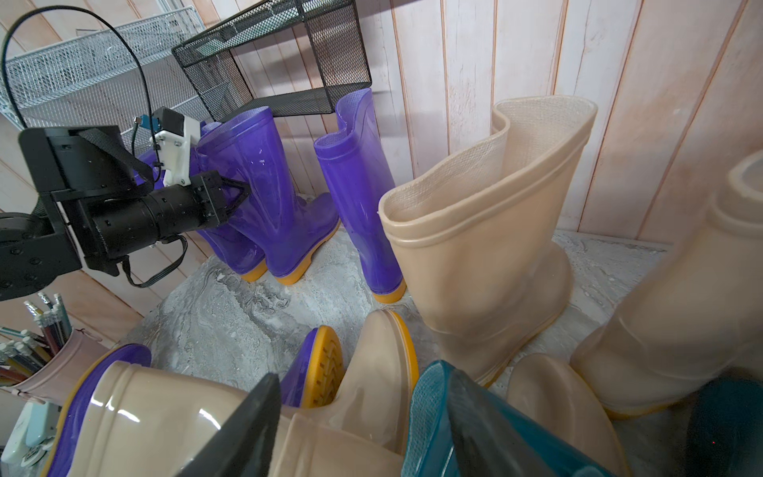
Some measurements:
Input: If this picture were rotated 180 degrees, would the beige rain boot near (549, 393) end up to the left or right of the purple boot near (287, 225)? Return JSON.
Output: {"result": "left"}
Input: Reading this image like a line of Arabic text, which would you reach first, the beige rain boot near (549, 393) or the purple boot near (287, 225)? Return JSON.
Output: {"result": "the beige rain boot"}
Input: If a cord tied at the lens exactly reached the beige rain boot near (549, 393), would it be too short for the purple boot near (287, 225)? Return JSON.
Output: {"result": "yes"}
